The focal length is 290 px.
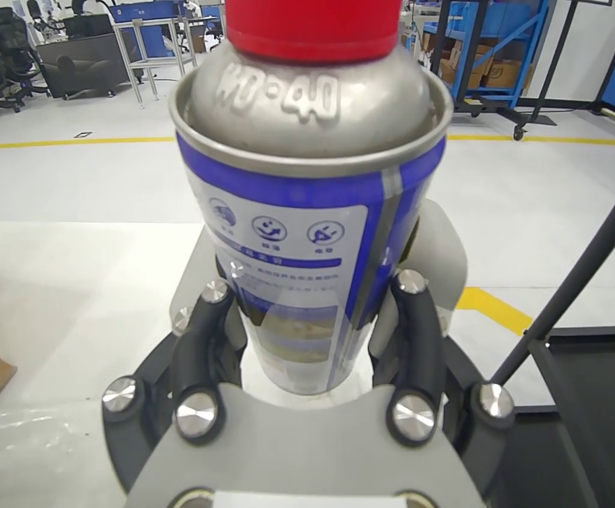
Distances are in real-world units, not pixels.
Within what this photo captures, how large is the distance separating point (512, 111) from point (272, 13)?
120.11 inches

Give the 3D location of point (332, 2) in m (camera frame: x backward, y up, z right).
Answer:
(-0.041, 0.040, 0.004)

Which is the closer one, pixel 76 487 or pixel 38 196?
pixel 76 487

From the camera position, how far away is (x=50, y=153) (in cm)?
218.6

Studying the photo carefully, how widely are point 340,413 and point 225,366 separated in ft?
0.121

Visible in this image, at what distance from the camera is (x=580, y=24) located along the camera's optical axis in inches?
84.65

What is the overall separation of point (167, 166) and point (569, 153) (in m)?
2.917

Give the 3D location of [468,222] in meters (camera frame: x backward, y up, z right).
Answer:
(-1.357, 0.145, 0.779)

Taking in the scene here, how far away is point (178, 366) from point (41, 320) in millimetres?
320

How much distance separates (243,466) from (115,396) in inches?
1.53

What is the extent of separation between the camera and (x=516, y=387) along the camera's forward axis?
2.527ft

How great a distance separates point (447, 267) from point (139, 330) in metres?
0.283

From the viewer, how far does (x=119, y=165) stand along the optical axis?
1981 mm

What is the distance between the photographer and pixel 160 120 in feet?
8.605

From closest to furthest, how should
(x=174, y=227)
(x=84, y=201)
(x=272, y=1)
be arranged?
(x=272, y=1) → (x=174, y=227) → (x=84, y=201)

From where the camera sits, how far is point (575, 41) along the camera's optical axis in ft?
7.397

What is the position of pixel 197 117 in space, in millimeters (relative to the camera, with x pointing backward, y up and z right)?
(-57, 28, -24)

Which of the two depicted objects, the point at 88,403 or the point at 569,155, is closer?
the point at 88,403

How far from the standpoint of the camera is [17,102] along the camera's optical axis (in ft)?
10.459

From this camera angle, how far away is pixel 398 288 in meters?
0.085

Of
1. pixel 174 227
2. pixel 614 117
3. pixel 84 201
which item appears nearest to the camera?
pixel 174 227

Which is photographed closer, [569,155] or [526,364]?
[526,364]

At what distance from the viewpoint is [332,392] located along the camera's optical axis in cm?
22.9
